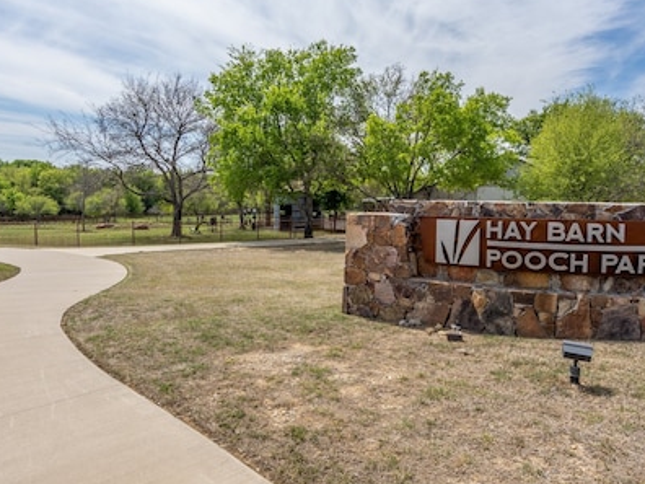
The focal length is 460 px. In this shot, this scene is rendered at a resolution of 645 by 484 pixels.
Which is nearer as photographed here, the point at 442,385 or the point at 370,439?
the point at 370,439

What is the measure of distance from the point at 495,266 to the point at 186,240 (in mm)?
19742

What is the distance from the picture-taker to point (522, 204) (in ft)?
18.3

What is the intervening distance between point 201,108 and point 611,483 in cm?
2567

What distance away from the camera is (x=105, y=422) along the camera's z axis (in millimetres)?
3542

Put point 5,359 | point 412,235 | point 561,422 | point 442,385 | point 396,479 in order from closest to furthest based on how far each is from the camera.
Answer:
point 396,479 < point 561,422 < point 442,385 < point 5,359 < point 412,235

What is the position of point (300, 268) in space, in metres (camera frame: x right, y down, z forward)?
(-0.53, 0.68, 12.49)

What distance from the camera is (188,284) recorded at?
9720mm

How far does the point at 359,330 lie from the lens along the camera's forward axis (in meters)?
5.97

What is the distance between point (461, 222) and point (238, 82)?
19658 millimetres

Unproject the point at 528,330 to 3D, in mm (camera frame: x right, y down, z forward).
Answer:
(2563, 1085, 5491)

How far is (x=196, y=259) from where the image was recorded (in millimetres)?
14388

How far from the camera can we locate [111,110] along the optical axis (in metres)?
25.5

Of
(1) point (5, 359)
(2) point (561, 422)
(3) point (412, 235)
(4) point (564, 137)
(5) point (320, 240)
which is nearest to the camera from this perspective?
(2) point (561, 422)

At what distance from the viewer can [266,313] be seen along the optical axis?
6891 mm

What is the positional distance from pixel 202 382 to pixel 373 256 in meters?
3.14

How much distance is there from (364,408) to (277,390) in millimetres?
819

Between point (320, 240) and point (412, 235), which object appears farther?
point (320, 240)

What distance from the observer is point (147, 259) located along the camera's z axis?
568 inches

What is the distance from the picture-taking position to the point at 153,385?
424 centimetres

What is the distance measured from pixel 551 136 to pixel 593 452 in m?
20.3

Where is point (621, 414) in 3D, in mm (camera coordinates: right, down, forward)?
(2256, 1299, 3296)

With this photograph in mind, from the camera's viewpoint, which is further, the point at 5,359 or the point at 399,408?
the point at 5,359
